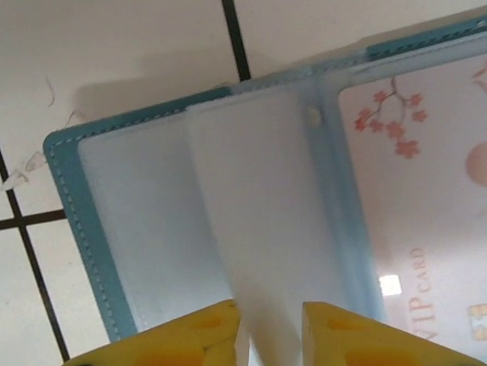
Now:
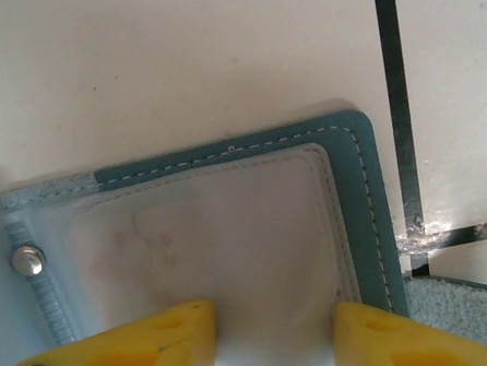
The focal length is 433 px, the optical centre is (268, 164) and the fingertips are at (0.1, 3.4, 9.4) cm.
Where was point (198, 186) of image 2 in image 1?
[445, 56]
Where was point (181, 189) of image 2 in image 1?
[431, 59]
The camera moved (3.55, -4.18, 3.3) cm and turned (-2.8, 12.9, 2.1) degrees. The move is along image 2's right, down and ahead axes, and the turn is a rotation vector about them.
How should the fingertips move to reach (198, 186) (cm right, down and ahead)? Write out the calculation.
Match in image 1: (445, 56)
Lens distortion: small
Without the rotation = (445, 56) rotated by (2.8, -12.9, -2.1) degrees = (337, 36)
Parallax in y = 36 - 186 = -150 px
Pixels from centre = 36 - 164 = -128 px
Depth = (focal length * move down - pixels from centre * move ahead) / parallax = (433 * (-4.18) - (-128) * 3.3) / (-150) = (-1809.94 - (-422.4)) / (-150) = -1387.54 / (-150) = 9.3 cm
Right of the camera = (x - centre x) * depth / focal length = (198 - 268) * 9.3 / 433 = -1.5 cm
Down from the camera = (y - centre y) * depth / focal length = (186 - 164) * 9.3 / 433 = 0.5 cm
From the fingertips = (right, down, depth) - fingertips = (-1.5, 0.5, 9.3) - (0.1, 3.4, 9.4) = (-1.6, -2.9, -0.1) cm
Between the fingers? no
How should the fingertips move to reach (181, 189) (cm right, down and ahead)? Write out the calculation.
Match in image 1: (431, 59)
Lens distortion: small
Without the rotation = (431, 59) rotated by (2.8, -12.9, -2.1) degrees = (324, 39)
Parallax in y = 39 - 189 = -150 px
Pixels from centre = 39 - 164 = -125 px
Depth = (focal length * move down - pixels from centre * move ahead) / parallax = (433 * (-4.18) - (-125) * 3.3) / (-150) = (-1809.94 - (-412.5)) / (-150) = -1397.44 / (-150) = 9.3 cm
Right of the camera = (x - centre x) * depth / focal length = (181 - 268) * 9.3 / 433 = -1.9 cm
Down from the camera = (y - centre y) * depth / focal length = (189 - 164) * 9.3 / 433 = 0.5 cm
From the fingertips = (right, down, depth) - fingertips = (-1.9, 0.5, 9.3) - (0.1, 3.4, 9.4) = (-2.0, -2.9, -0.1) cm
Between the fingers? no
